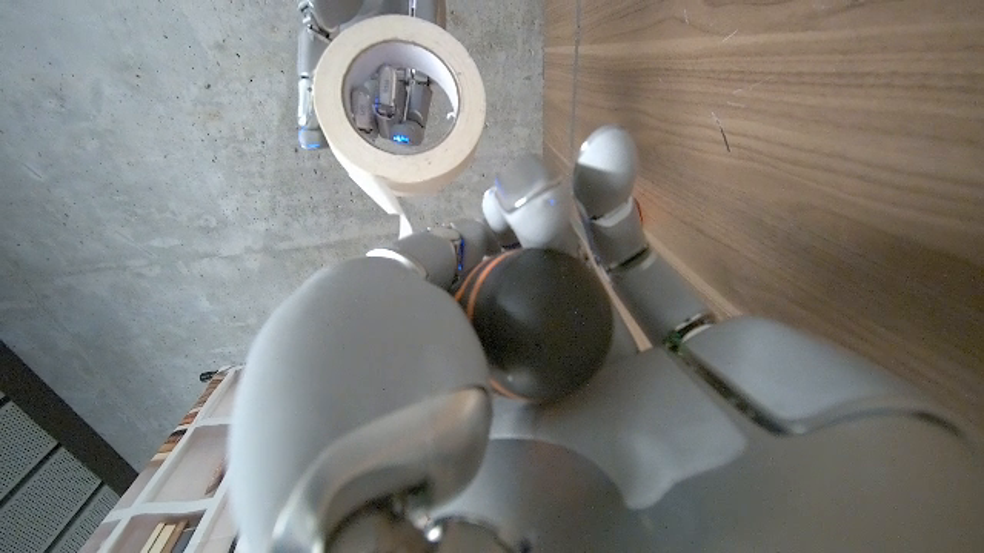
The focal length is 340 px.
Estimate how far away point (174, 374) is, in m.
1.089
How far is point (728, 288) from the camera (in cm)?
28.3
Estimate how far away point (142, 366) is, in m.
1.061
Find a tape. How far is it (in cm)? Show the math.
Location: (402, 40)
Endpoints: (338, 35), (460, 171)
Apparent size = sqrt((460 - 338)^2 + (171 - 35)^2) = 183 px
Physical size: about 11.8 cm
Distance = focal length * physical size / apparent size = 340 * 11.8 / 183 = 21.9 cm
